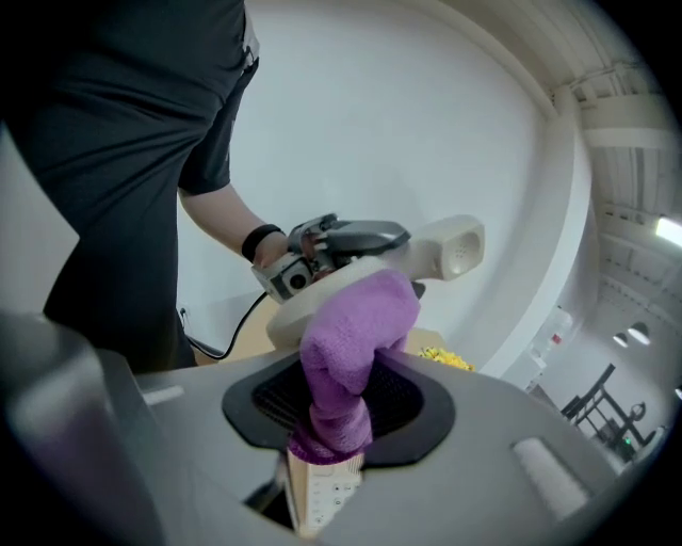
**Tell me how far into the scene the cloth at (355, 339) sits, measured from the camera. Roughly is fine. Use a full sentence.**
From the viewpoint of this photo, the cloth at (355, 339) is 3 inches away.

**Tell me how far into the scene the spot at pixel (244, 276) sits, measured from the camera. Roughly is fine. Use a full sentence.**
From the viewpoint of this photo, the spot at pixel (244, 276) is 28 inches away.

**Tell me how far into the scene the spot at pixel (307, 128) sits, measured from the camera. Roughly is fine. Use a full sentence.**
From the viewpoint of this photo, the spot at pixel (307, 128) is 21 inches away.

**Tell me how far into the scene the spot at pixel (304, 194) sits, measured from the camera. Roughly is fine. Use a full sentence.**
From the viewpoint of this photo, the spot at pixel (304, 194) is 24 inches away.

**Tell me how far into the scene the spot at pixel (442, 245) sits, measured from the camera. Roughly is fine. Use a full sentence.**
From the viewpoint of this photo, the spot at pixel (442, 245) is 4 inches away.

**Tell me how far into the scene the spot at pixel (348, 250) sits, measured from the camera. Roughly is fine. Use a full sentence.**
From the viewpoint of this photo, the spot at pixel (348, 250) is 6 inches away.

